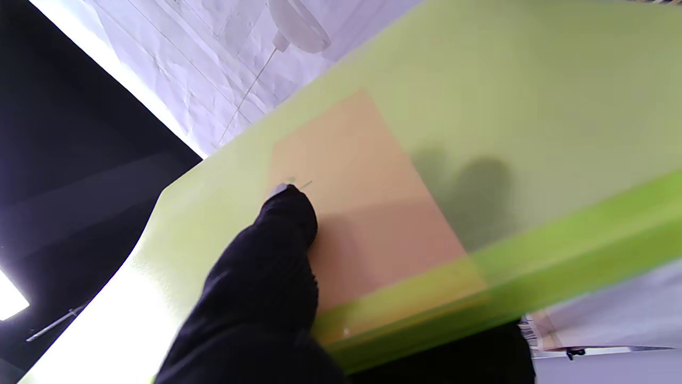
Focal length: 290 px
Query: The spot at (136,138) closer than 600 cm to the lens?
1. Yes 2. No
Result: 1. Yes
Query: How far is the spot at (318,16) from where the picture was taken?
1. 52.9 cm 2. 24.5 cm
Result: 1. 52.9 cm
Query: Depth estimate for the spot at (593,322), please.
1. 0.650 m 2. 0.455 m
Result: 1. 0.650 m
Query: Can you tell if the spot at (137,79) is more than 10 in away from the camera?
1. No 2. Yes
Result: 2. Yes
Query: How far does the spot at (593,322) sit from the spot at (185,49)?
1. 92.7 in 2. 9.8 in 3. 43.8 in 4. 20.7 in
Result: 3. 43.8 in
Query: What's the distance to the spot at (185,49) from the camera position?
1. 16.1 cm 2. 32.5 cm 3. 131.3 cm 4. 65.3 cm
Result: 4. 65.3 cm
